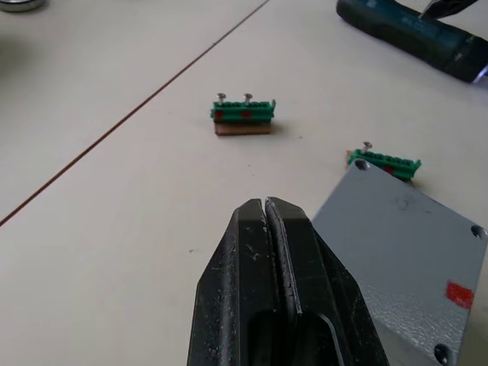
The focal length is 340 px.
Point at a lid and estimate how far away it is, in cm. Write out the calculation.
Position in the image: (411, 233)
Endpoints: (363, 160), (462, 343)
Apparent size = sqrt((462 - 363)**2 + (343 - 160)**2) = 208 px
Real size ~ 9.3 cm
Depth = focal length * real size / apparent size = 340 * 9.3 / 208 = 15.2 cm
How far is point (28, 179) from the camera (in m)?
0.21
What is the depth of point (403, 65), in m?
0.35
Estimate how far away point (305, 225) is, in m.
0.08
